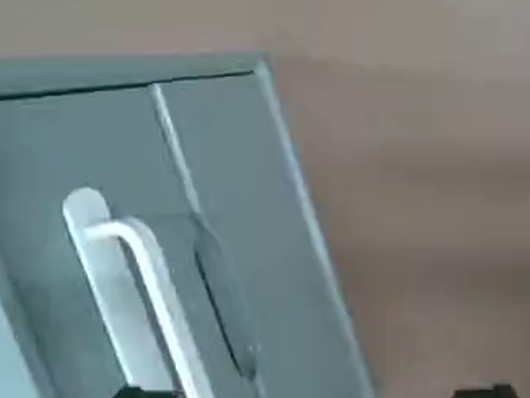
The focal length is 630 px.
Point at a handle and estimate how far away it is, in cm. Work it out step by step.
Position in the image: (99, 234)
Edges: (124, 369), (193, 343)
Span in the image = √((193 − 124)² + (369 − 343)²) = 74 px
Physical span ≈ 3.9 cm
Depth = focal length × physical span ÷ span in the image = 630 × 3.9 ÷ 74 = 33.2 cm
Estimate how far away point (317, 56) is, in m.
0.542
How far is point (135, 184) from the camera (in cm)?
37.6
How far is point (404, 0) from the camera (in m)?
0.510
